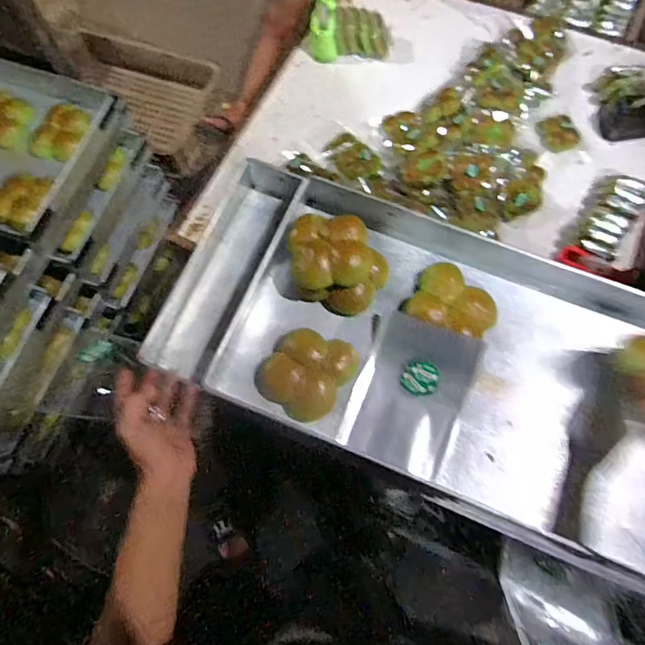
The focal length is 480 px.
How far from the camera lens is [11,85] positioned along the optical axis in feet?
3.41

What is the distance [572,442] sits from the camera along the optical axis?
2.102 ft

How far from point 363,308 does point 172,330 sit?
10.89 inches

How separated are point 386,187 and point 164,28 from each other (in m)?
1.44

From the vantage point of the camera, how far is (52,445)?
1.15 meters

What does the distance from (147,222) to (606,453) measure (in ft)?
3.87

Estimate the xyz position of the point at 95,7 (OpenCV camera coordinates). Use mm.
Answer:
(-982, -1361, 2092)

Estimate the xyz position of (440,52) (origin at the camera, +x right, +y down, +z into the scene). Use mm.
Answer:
(374, -859, 1538)

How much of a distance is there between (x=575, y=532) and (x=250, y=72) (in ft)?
6.13

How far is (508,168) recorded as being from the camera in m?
1.31

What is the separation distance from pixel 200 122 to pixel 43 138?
89.0cm

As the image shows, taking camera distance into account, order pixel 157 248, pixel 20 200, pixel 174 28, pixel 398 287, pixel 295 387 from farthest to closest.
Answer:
pixel 174 28
pixel 157 248
pixel 20 200
pixel 398 287
pixel 295 387

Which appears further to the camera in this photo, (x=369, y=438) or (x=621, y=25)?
(x=621, y=25)

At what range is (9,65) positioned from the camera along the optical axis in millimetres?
1046

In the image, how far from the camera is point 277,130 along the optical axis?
5.065ft

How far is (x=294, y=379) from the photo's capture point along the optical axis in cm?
65.6

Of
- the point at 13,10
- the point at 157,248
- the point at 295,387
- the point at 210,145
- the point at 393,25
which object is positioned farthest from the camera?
the point at 210,145

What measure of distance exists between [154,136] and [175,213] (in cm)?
68.5

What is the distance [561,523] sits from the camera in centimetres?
61.6

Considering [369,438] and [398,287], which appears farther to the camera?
[398,287]

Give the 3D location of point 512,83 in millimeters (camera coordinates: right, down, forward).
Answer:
(558, -700, 1420)

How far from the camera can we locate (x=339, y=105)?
153.8 centimetres

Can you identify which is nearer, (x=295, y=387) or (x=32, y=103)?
(x=295, y=387)
